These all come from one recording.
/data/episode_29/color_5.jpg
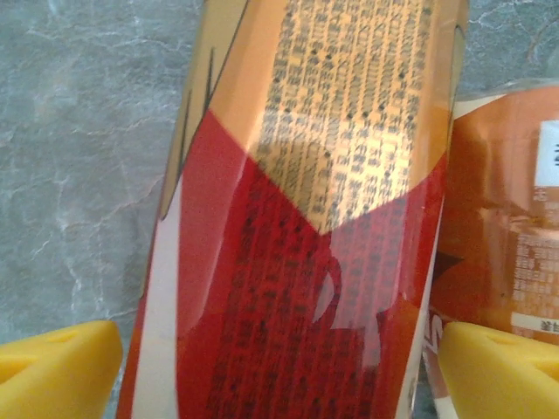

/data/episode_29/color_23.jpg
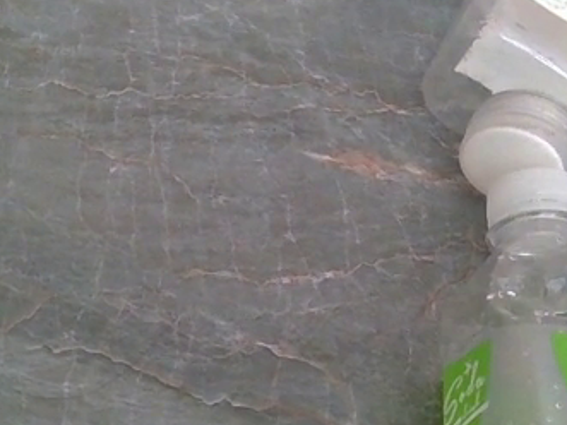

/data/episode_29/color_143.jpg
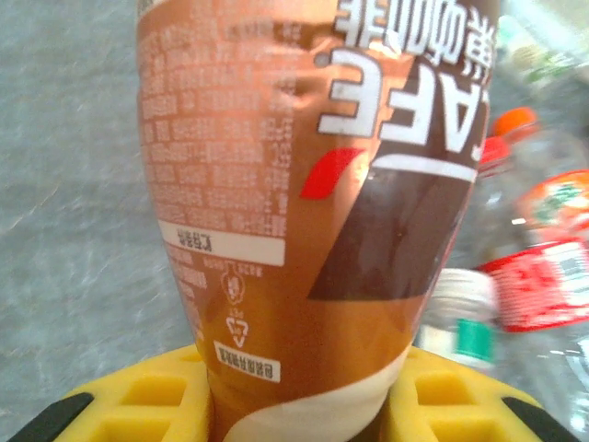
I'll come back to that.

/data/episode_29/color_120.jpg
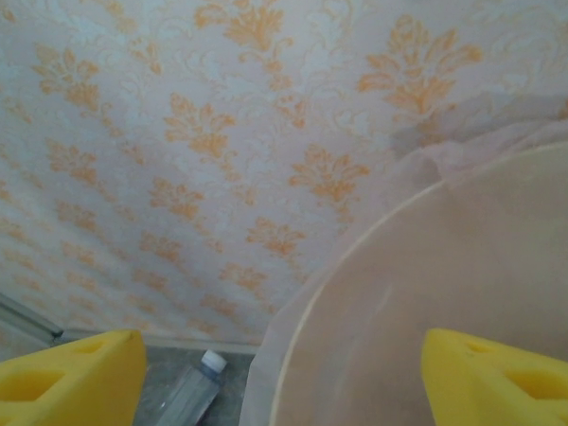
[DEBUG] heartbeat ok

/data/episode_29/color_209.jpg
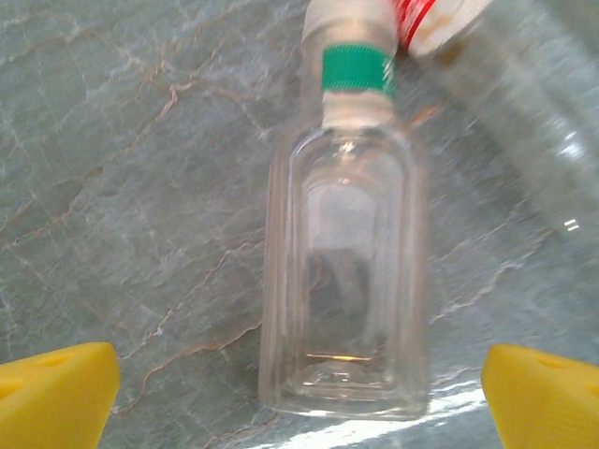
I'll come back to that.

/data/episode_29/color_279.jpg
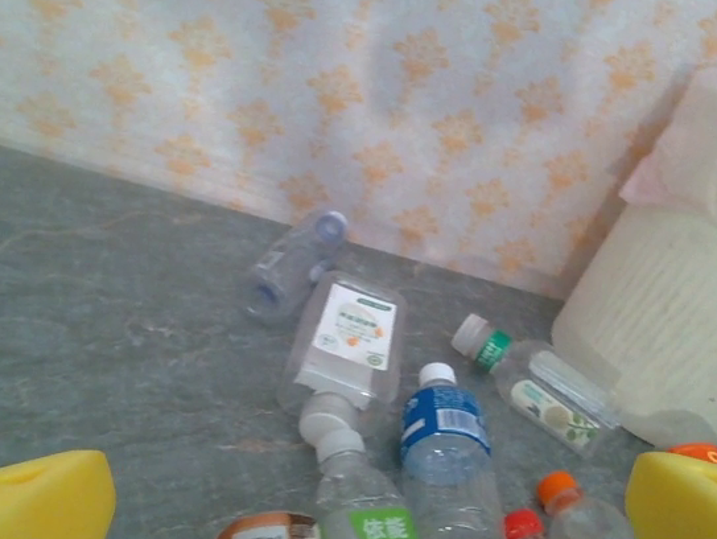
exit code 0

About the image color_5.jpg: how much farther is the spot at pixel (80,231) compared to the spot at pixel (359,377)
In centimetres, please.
about 5.9 cm
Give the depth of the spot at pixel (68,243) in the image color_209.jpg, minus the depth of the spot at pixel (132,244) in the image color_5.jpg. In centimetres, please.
5.7 cm
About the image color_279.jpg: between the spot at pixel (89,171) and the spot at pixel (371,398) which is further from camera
the spot at pixel (89,171)
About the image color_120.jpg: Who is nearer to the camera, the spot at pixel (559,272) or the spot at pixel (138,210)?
the spot at pixel (559,272)
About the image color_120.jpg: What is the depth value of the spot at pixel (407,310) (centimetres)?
about 21.7 cm
